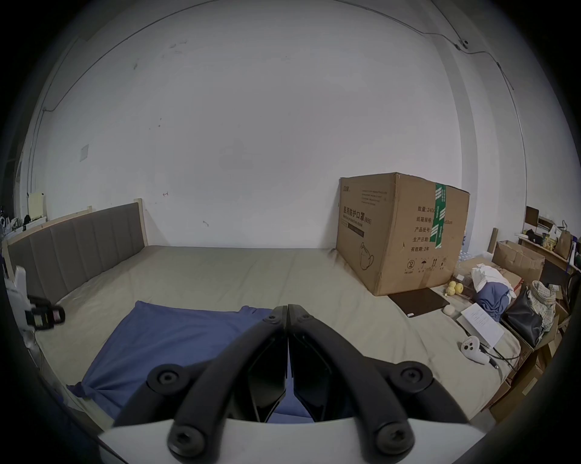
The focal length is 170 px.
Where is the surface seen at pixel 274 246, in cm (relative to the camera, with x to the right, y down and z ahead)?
(-11.4, 9.9, 119.7)

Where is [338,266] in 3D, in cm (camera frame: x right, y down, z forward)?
(26.3, 18.8, 91.1)

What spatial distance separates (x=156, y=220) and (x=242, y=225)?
28.27 inches

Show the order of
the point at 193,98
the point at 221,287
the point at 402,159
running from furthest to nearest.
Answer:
the point at 402,159 > the point at 193,98 > the point at 221,287

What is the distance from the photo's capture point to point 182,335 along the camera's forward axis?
0.387 m

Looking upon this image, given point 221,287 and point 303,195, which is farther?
point 303,195

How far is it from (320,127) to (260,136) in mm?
398

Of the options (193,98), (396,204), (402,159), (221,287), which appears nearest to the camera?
(396,204)

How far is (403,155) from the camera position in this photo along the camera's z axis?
107.9 cm

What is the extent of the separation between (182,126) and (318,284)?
134.7 centimetres

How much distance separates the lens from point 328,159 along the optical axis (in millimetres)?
1069

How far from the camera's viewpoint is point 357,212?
2.814 ft

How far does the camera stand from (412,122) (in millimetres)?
1001

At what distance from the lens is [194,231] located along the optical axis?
3.691 feet

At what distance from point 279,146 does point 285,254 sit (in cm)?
70.0

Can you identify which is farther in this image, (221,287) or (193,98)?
(193,98)

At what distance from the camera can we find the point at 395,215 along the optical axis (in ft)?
1.804

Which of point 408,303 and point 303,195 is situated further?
point 303,195

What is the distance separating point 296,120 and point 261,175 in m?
0.443

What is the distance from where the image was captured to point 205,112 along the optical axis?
35.86 inches

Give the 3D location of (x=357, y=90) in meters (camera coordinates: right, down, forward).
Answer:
(0.500, -1.057, 0.929)

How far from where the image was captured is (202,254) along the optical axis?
1.004 metres

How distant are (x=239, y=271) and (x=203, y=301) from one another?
276 mm
